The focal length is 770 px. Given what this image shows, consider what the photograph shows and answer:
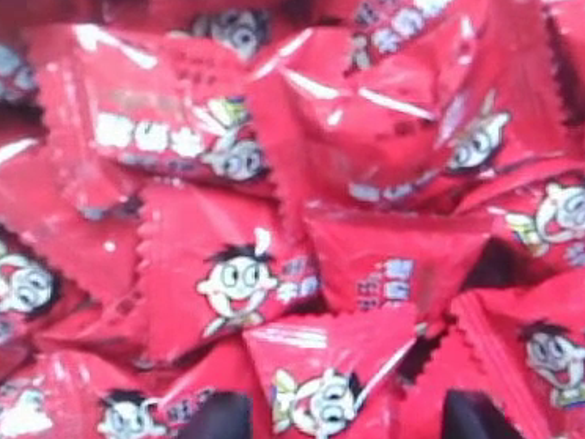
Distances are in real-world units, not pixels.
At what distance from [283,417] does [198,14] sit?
65 millimetres

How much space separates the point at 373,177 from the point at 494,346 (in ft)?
0.143

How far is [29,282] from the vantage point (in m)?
0.139

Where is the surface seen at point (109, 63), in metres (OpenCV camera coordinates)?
(-0.025, -0.022, 0.111)

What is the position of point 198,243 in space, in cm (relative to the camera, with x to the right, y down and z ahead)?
(-1.5, 0.4, 12.5)

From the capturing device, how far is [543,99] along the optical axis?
0.371 feet

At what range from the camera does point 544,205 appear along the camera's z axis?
0.119 m

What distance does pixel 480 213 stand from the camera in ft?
0.398

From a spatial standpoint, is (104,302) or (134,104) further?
(104,302)

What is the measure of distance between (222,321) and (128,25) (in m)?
0.048

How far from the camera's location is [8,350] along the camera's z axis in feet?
0.452

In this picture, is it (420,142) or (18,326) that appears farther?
(18,326)

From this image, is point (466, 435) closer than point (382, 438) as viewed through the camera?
Yes

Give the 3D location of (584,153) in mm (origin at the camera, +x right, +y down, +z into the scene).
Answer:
(45, -10, 116)

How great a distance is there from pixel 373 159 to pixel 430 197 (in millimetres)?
17

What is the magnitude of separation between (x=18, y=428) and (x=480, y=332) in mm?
83

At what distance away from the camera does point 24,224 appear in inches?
5.09

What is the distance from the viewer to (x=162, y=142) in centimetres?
11.3

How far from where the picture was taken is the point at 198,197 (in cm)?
12.4

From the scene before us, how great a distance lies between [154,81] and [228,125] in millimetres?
12

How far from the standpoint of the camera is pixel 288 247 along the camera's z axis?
12.9 centimetres
